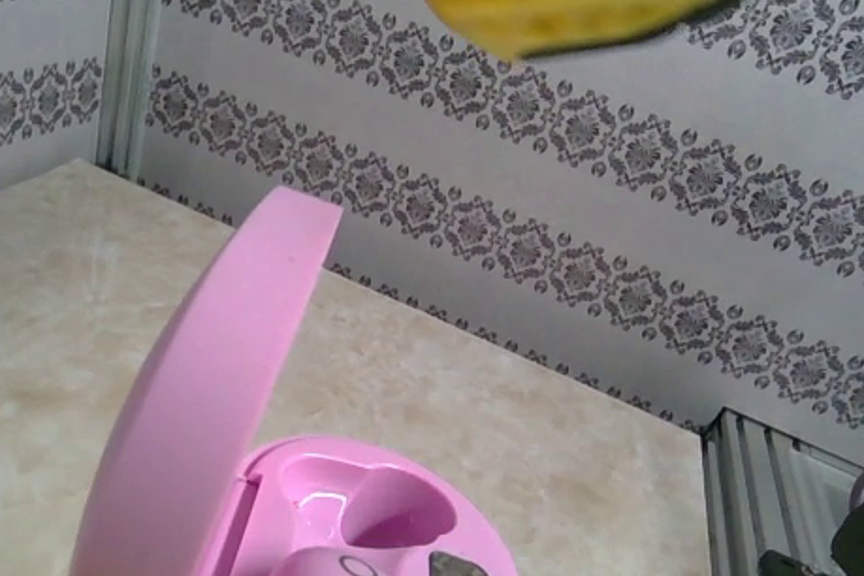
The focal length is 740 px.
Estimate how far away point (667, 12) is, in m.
0.145
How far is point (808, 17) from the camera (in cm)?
58.5
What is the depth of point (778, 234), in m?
0.663
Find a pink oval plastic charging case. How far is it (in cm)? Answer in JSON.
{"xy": [189, 518], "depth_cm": 6.0}
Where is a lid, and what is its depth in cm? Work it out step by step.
Location: (189, 418)
Opposite edges: (129, 398), (246, 445)
Size in the image = √((246 − 129)² + (445 − 398)²) = 126 px
Actual size ≈ 1.1 cm
Distance from the camera = focal length × actual size ÷ size in the image = 740 × 1.1 ÷ 126 = 6.5 cm
